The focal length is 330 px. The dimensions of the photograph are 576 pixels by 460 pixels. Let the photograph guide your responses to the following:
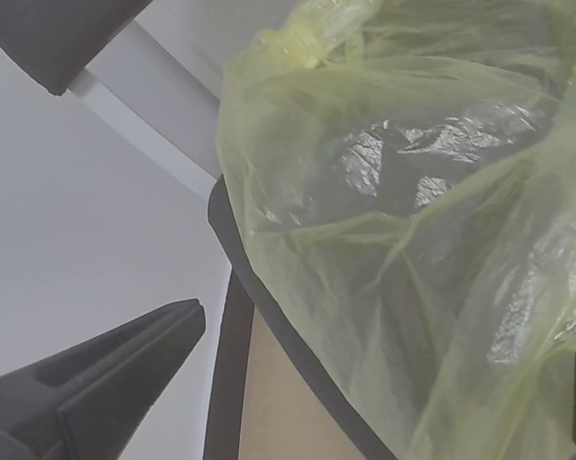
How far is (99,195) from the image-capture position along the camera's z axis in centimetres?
64.4

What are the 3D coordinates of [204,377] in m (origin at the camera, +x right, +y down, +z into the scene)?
(-0.185, 0.324, 0.726)

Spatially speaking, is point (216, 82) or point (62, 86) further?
point (216, 82)

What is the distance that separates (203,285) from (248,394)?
27.4 centimetres

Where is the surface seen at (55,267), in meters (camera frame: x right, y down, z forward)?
(-0.412, 0.084, 0.554)

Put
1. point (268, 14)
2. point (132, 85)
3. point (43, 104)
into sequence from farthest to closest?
point (132, 85)
point (43, 104)
point (268, 14)

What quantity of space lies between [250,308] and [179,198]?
324 mm

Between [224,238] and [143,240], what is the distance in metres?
0.49

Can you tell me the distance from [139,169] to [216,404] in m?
0.53

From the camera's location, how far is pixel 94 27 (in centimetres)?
23.7

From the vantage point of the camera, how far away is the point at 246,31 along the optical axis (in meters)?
0.50

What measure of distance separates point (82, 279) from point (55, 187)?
0.568 ft

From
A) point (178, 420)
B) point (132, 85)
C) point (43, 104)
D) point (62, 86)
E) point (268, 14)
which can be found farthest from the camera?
point (132, 85)

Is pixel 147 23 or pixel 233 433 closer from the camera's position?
pixel 147 23

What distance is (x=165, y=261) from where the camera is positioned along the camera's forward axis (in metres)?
0.73

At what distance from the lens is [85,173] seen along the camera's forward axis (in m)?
0.62

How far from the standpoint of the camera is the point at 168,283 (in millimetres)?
726

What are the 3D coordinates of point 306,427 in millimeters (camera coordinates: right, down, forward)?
(24, 393, 639)

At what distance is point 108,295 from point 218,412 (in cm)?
33.4

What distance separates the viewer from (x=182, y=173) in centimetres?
33.8

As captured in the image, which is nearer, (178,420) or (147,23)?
(147,23)

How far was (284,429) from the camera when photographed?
0.67m

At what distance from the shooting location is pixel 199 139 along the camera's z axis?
0.87m
